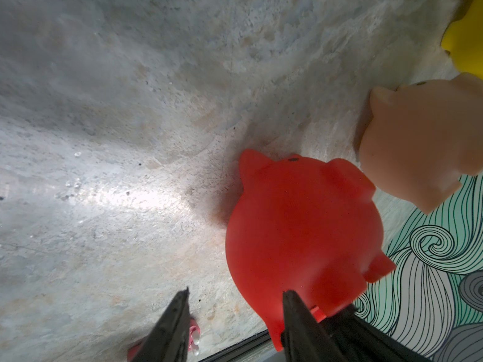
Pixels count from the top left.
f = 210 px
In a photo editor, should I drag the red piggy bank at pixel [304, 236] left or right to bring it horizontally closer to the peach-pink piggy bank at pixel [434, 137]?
right
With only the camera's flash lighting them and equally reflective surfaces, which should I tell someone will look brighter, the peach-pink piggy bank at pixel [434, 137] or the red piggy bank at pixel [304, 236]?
the red piggy bank
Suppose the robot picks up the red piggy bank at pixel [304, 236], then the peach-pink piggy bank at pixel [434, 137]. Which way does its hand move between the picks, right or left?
right
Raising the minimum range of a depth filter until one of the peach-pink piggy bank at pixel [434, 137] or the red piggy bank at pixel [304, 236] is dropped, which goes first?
the red piggy bank
